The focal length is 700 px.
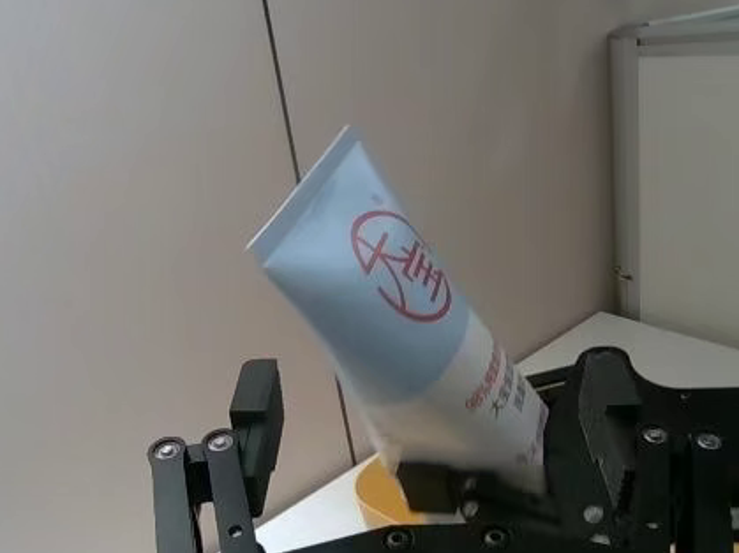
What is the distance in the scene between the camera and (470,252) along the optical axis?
762mm

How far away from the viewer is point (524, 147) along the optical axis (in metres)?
0.767

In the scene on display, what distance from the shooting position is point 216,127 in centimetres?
53.2

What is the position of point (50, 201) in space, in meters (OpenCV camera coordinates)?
(-0.209, -0.049, 0.467)

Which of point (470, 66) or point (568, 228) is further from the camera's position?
point (568, 228)

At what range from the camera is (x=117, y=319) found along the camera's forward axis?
20.53 inches

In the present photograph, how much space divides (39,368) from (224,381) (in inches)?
6.13

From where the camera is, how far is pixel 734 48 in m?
0.710

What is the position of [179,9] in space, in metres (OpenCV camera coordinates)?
(-0.130, -0.184, 0.489)

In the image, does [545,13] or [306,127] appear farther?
[545,13]

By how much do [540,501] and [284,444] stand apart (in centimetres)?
49.1

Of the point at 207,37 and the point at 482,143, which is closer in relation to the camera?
the point at 207,37

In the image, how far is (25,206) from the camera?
45.8cm

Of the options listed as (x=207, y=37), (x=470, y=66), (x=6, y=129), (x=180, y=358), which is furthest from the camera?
(x=470, y=66)

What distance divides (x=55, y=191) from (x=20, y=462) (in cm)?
19.1

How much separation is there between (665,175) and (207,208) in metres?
0.560

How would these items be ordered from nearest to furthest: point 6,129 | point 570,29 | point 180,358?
1. point 6,129
2. point 180,358
3. point 570,29

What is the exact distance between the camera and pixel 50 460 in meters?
0.505

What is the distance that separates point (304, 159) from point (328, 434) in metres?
0.283

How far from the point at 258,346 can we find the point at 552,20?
0.465 m

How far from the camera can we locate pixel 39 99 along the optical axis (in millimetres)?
447

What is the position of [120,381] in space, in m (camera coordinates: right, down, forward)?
(-0.188, 0.080, 0.533)

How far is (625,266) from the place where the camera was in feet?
3.032
